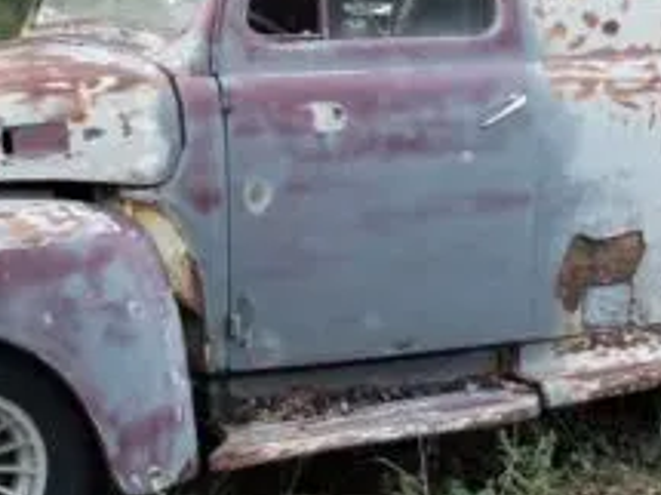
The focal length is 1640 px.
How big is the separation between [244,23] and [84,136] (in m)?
0.64

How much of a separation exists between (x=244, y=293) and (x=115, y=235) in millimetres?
542

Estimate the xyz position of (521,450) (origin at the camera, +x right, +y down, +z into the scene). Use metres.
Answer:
(0.65, 0.69, 5.56)

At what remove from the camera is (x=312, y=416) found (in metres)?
5.19

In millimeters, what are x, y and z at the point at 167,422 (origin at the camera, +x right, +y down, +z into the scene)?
(-468, 503, 4692)

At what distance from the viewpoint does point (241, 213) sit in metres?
4.95

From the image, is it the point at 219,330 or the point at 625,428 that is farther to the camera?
the point at 625,428

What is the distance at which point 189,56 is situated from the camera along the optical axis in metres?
4.93

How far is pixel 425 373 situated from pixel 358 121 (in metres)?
0.91

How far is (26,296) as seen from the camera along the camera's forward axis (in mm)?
4453

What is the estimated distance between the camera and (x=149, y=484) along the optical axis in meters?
4.68

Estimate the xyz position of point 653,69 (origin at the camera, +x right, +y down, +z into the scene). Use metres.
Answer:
(1.11, -0.61, 5.65)

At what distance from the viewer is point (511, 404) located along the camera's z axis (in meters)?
5.42

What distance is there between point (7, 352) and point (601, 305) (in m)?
2.16

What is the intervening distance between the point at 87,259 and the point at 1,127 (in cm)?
47

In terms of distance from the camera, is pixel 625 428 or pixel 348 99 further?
pixel 625 428

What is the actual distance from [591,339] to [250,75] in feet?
5.23

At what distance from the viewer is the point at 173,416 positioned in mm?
4704

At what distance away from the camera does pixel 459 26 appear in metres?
5.36

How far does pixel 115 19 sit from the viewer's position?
17.9 ft
